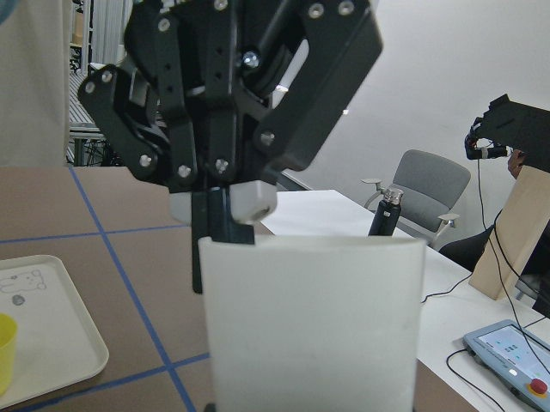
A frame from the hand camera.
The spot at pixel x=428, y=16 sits 267 cm from the camera.
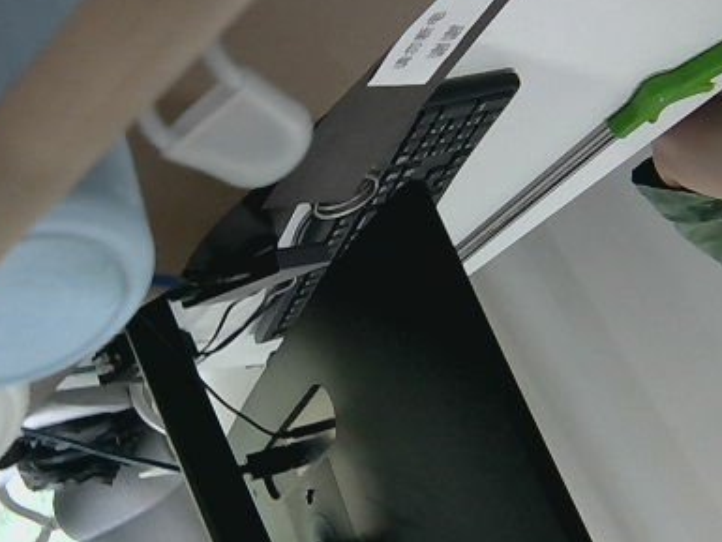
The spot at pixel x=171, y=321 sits 69 cm from the camera.
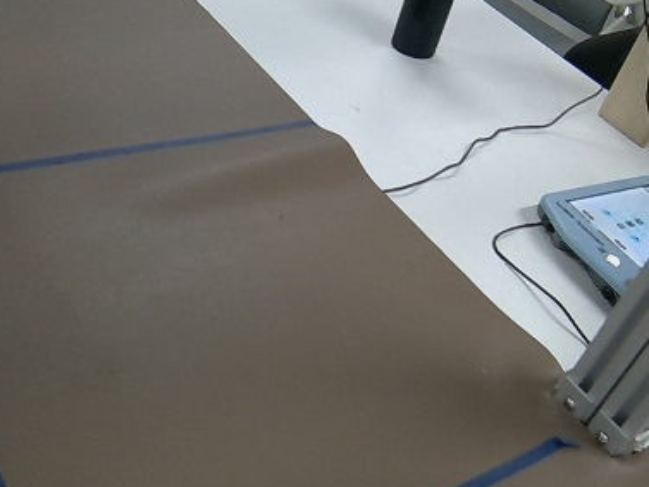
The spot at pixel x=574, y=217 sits 93 cm from the camera.
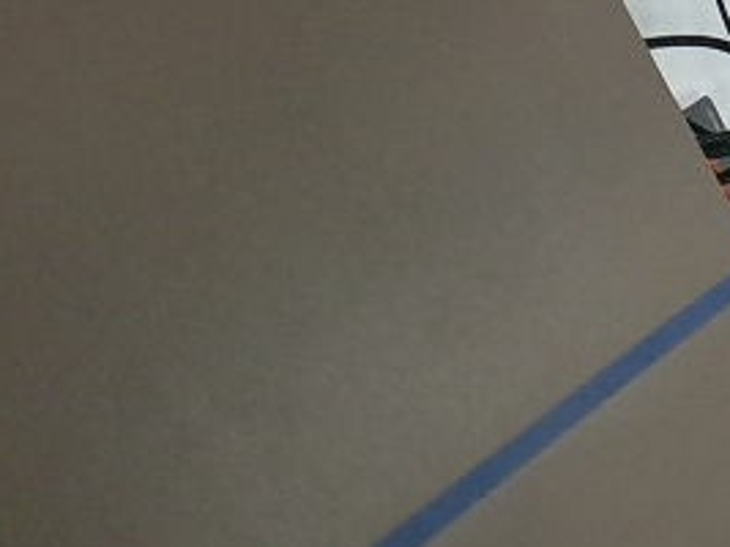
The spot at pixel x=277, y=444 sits 40 cm from the camera.
